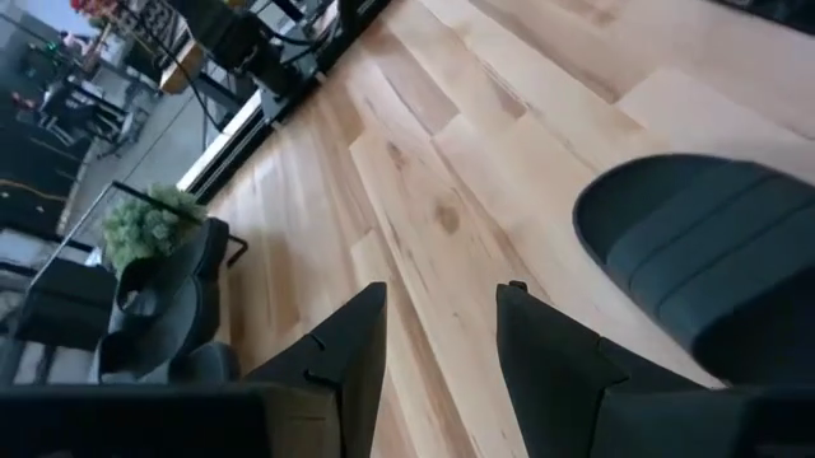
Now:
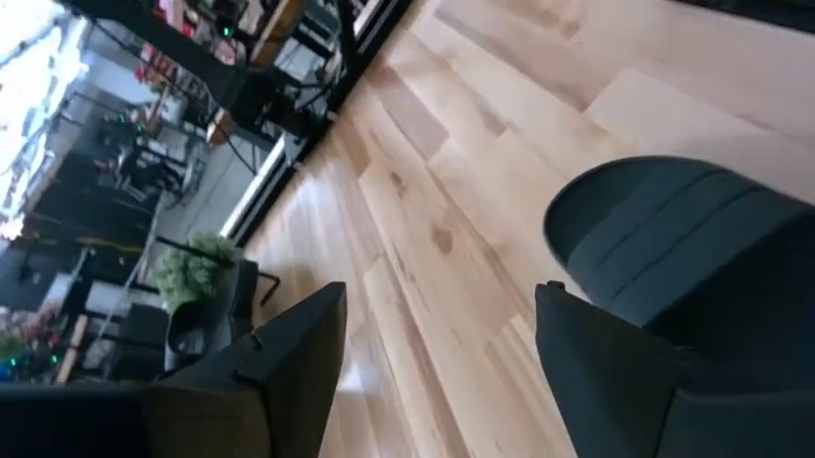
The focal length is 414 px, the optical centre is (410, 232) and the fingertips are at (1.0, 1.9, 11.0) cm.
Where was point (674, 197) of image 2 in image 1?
[734, 198]
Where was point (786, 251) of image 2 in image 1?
out of view
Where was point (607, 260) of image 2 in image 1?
[651, 261]
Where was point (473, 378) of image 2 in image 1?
[476, 362]
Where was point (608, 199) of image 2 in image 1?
[651, 195]
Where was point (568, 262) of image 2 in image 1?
[607, 257]
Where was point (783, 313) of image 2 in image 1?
out of view
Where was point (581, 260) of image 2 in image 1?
[622, 256]
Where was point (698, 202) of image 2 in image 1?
[761, 205]
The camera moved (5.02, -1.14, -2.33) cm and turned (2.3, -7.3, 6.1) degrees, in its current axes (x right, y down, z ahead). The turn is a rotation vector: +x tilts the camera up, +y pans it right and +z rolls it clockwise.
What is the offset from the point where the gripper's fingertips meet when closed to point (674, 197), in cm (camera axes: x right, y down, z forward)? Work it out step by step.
Same point in image 1: (734, 198)
Lens distortion: small
Corrected for the turn = (734, 198) rotated by (-2.3, 7.3, -6.1) degrees = (822, 170)
Disparity in x = 822 - 674 = 148 px
Pixels from centre = 822 - 410 = 412 px
Depth = (focal length * move right - pixels from centre * move ahead) / disparity = (414 * 5.02 - 412 * (-2.33)) / 148 = (2078.28 - (-959.96)) / 148 = 3038.24 / 148 = 20.5 cm
Right of the camera = (x - centre x) * depth / focal length = (674 - 410) * 20.5 / 414 = 13.1 cm
Down from the camera = (y - centre y) * depth / focal length = (197 - 232) * 20.5 / 414 = -1.7 cm
Offset = (right, down, depth) - fingertips = (13.1, -1.7, 20.5) - (1.0, 1.9, 11.0) = (12.1, -3.6, 9.5) cm
Between the fingers? no
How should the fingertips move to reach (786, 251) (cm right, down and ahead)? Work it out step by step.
Same point in image 1: out of view, so can't triangulate
Depth ≈ 16.3 cm
Right of the camera ≈ 15.0 cm
Down from the camera ≈ 0.8 cm
Offset = (right, down, depth) - fingertips = (15.0, 0.8, 16.3) - (1.0, 1.9, 11.0) = (14.0, -1.1, 5.3) cm
Between the fingers? no
